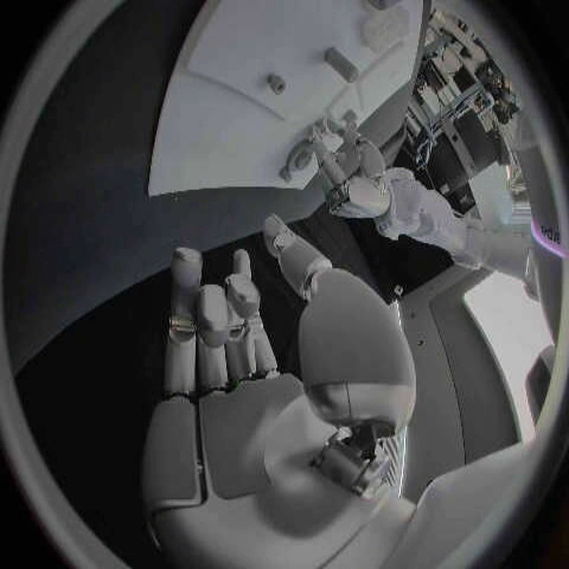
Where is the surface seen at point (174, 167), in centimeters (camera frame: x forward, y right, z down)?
(12.7, -10.8, -9.6)

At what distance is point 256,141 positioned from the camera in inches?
6.93

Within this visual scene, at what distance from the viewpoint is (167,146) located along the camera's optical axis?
0.102m

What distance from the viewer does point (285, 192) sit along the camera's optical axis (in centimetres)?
39.6

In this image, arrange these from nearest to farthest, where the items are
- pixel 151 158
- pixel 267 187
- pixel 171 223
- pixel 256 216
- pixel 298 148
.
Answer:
1. pixel 151 158
2. pixel 171 223
3. pixel 298 148
4. pixel 267 187
5. pixel 256 216

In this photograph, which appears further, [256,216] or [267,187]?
[256,216]

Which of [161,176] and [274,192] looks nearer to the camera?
[161,176]

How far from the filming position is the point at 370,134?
0.380m

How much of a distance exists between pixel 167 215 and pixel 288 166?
0.213 meters

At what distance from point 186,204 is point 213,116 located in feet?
0.362

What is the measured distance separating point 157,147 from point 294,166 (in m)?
0.235

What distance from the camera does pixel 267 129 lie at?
6.60 inches

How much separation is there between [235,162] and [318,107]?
0.455 ft

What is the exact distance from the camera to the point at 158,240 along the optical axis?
0.638 feet

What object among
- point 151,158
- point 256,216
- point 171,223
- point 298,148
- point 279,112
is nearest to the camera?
point 151,158

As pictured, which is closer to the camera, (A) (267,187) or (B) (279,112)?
(B) (279,112)

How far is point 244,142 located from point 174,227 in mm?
141

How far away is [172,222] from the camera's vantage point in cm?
19.3

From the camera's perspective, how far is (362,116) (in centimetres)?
26.0

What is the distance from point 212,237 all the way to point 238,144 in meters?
0.199

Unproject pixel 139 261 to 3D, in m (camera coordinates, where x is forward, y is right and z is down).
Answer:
(0.190, -0.218, -0.028)

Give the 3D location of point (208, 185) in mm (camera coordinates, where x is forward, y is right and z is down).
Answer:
(188, -97, -106)

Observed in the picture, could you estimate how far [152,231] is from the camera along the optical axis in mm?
173
